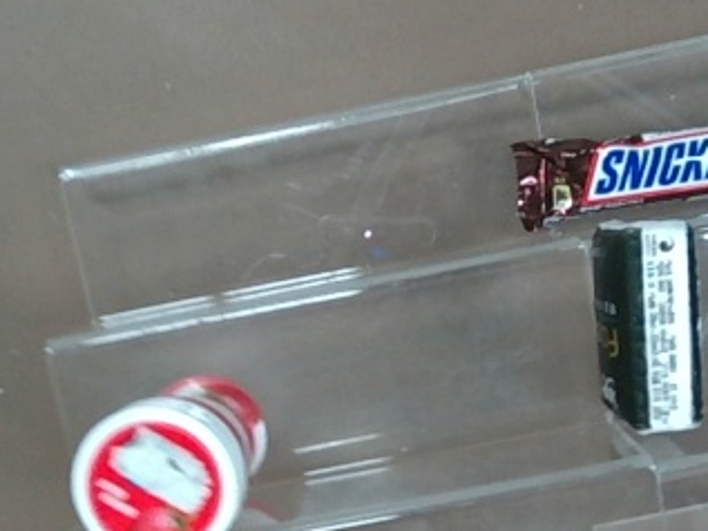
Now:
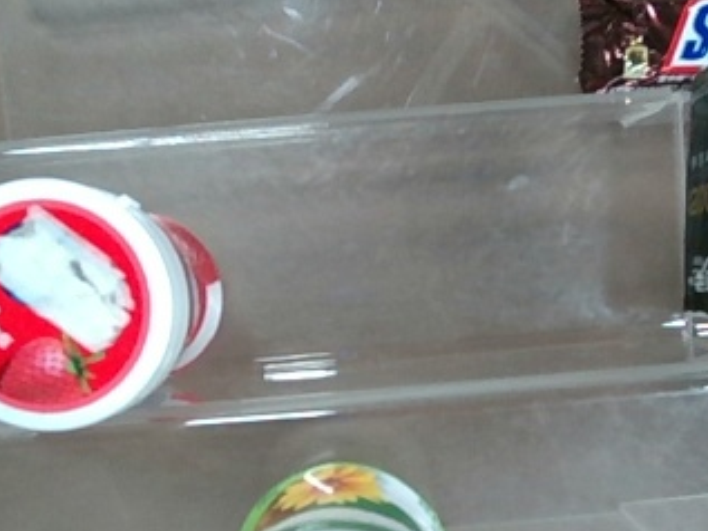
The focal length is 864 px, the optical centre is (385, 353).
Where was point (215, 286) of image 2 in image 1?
[260, 425]
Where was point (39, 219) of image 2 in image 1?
[144, 434]
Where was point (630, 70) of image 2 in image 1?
[558, 204]
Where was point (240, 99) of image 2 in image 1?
[260, 245]
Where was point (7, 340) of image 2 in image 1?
[134, 512]
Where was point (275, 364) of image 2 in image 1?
[311, 472]
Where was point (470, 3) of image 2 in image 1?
[432, 149]
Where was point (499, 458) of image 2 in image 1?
out of view
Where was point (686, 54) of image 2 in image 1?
[599, 190]
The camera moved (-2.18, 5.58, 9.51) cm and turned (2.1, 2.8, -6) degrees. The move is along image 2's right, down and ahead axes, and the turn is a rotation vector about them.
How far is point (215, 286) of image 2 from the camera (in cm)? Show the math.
Match in image 1: (260, 425)
Lens distortion: small
With the camera's turn undone = (260, 425) rotated by (-2.1, -2.8, 6) degrees = (207, 442)
Disparity in y = 442 - 286 = 156 px
Pixels from centre = 442 - 353 = 89 px
Depth = (focal length × move down - pixels from centre × move ahead) / disparity = (864 × 5.58 - 89 × 9.51) / 156 = (4821.12 - 846.39) / 156 = 3974.73 / 156 = 25.5 cm
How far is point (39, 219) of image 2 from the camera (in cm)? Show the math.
Match in image 1: (144, 434)
Lens distortion: small
With the camera's turn undone = (144, 434) rotated by (-2.1, -2.8, 6) degrees = (88, 439)
Disparity in y = 439 - 219 = 220 px
Pixels from centre = 439 - 353 = 86 px
Depth = (focal length × move down - pixels from centre × move ahead) / disparity = (864 × 5.58 - 86 × 9.51) / 220 = (4821.12 - 817.86) / 220 = 4003.26 / 220 = 18.2 cm
